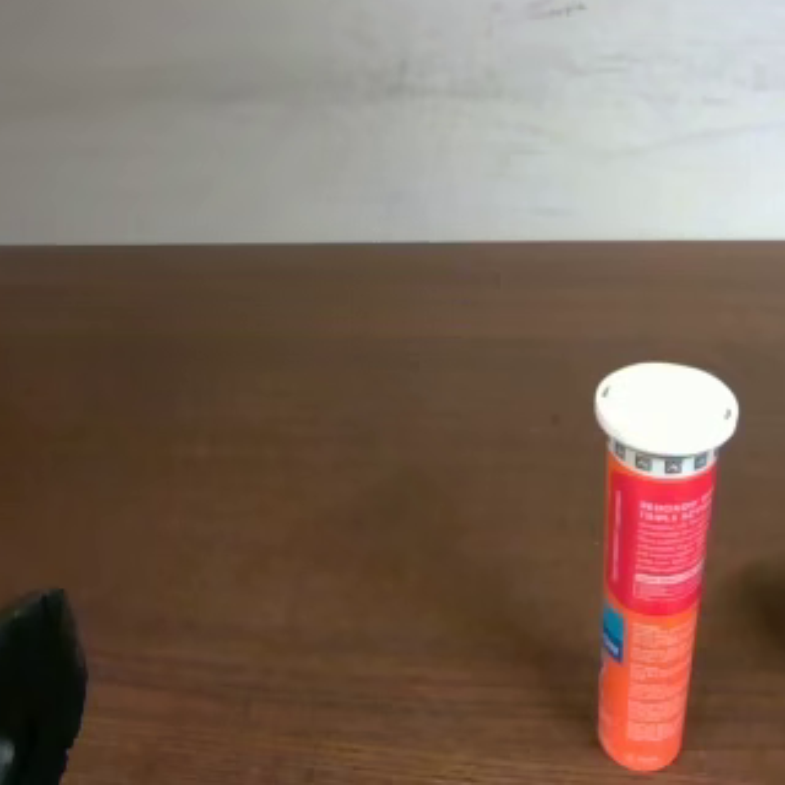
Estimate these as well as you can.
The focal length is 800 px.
Does the end effector need a leftward or rightward shift to align with the white cap? Pretty sure it's right.
Tell me the along-axis distance from the gripper's tips to the white cap. The white cap: 92 millimeters.
